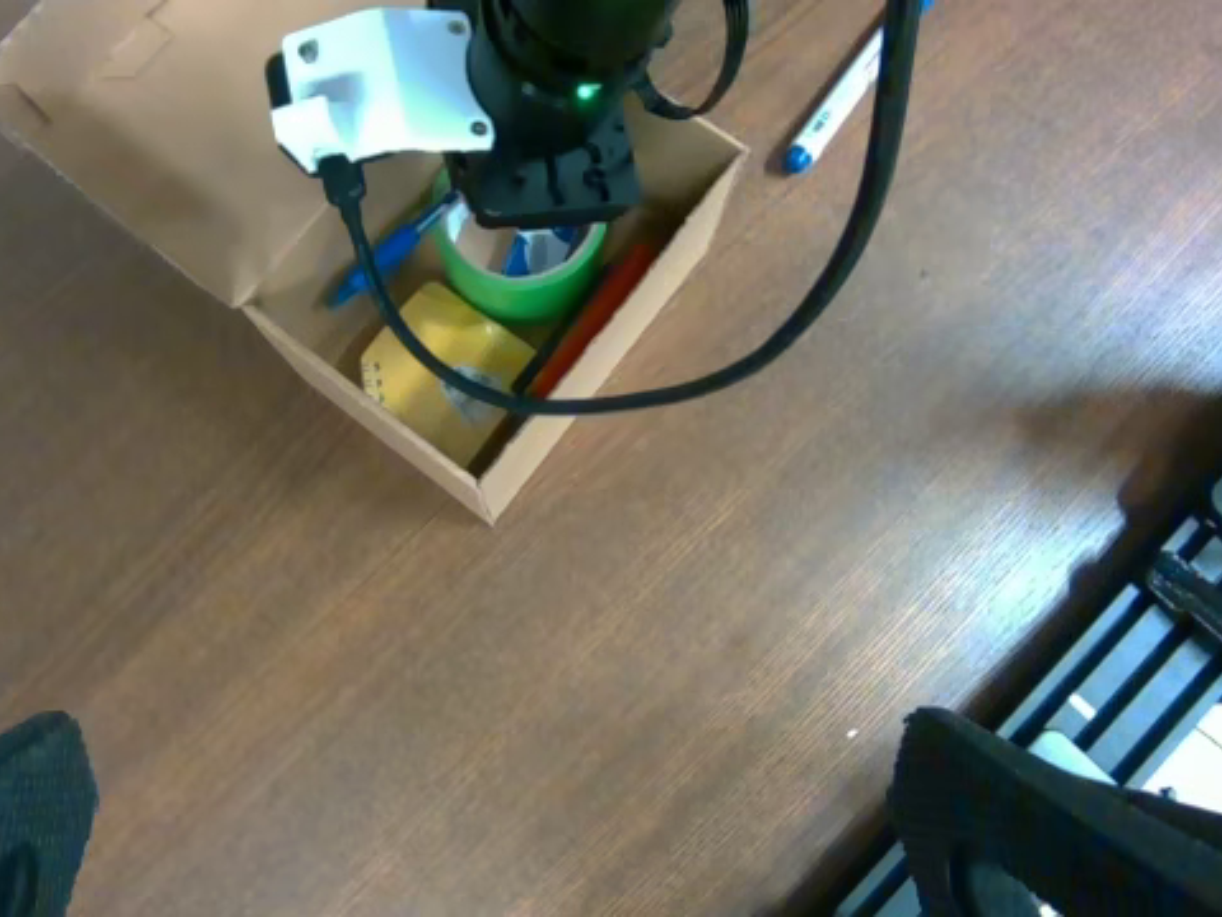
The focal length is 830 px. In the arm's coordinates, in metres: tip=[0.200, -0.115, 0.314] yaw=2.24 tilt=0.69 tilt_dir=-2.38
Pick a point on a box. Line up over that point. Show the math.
Box: at (120, 85)
Going straight down, the gripper lands at: (545, 679)
Gap right in the image ≈ -0.194 m
Gap up in the image ≈ 0.263 m
Image right, in the arm's axes = (cos(yaw), sin(yaw)) = (cos(2.24), sin(2.24)) = (-0.620, 0.784)
Image up, in the arm's axes = (-sin(yaw), cos(yaw)) = (-0.784, -0.620)
Move = gap right × image right + gap up × image up = -0.194 × (-0.620, 0.784) + 0.263 × (-0.784, -0.620) = (-0.086, -0.315) m
Goal = tip + move = (0.200, -0.115) + (-0.086, -0.315) = (0.114, -0.430) m
Length of the move = √((-0.086)² + (-0.315)²) = 0.327 m
Already lined up (within 0.02 m)? 0.327 ≥ 0.02, so no
